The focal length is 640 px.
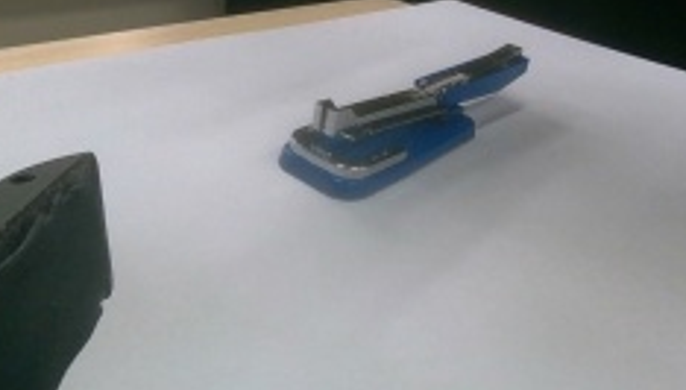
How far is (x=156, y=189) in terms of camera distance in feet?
1.015

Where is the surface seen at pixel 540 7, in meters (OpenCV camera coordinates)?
(0.319, -0.303, 1.002)

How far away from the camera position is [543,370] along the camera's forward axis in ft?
0.799

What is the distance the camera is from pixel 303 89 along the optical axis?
439mm

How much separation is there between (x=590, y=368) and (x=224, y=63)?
0.322 m

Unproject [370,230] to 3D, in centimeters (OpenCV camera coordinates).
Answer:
(1.3, 1.6, 30.6)

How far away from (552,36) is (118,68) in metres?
0.439

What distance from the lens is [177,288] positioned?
0.833 feet

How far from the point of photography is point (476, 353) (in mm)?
246

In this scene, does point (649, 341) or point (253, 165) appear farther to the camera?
point (253, 165)

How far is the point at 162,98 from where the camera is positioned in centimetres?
39.6

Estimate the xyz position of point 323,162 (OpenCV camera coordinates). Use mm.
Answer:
(-10, -17, 327)

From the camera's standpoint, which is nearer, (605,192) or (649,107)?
(605,192)

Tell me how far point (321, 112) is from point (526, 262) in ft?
0.408

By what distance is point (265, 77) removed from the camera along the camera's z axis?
44.7cm

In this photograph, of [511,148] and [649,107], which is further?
[649,107]

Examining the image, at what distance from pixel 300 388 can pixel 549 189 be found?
8.14 inches

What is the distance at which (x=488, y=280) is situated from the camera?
0.937 feet

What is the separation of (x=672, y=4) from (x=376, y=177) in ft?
2.477

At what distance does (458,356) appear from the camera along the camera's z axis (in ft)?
0.797

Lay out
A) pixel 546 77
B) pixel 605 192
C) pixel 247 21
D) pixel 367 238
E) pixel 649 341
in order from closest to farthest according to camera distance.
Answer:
1. pixel 649 341
2. pixel 367 238
3. pixel 605 192
4. pixel 546 77
5. pixel 247 21

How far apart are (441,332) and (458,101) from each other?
193mm

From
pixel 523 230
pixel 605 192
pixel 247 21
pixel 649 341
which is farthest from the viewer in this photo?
pixel 247 21
